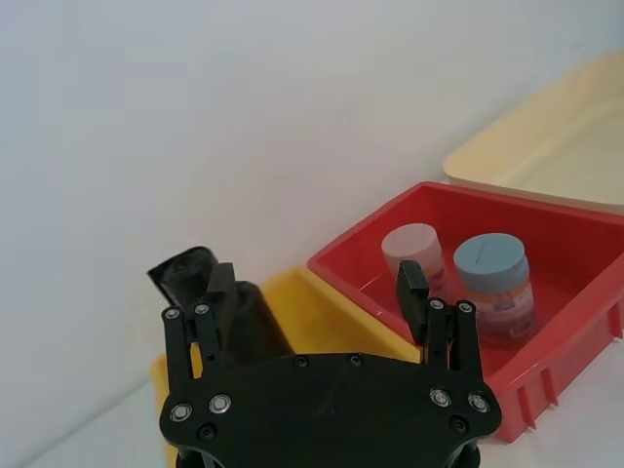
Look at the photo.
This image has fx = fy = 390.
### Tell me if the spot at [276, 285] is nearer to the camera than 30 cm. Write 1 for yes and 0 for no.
0

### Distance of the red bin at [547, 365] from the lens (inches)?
The red bin at [547, 365] sits about 8.5 in away.

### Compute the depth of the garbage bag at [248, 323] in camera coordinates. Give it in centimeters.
Estimated at 21.3 cm.

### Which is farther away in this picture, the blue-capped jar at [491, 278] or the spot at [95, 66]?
the spot at [95, 66]

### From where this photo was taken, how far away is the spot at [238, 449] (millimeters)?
Depth: 90 mm.

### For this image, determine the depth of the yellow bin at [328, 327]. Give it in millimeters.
Somewhere near 404 mm.

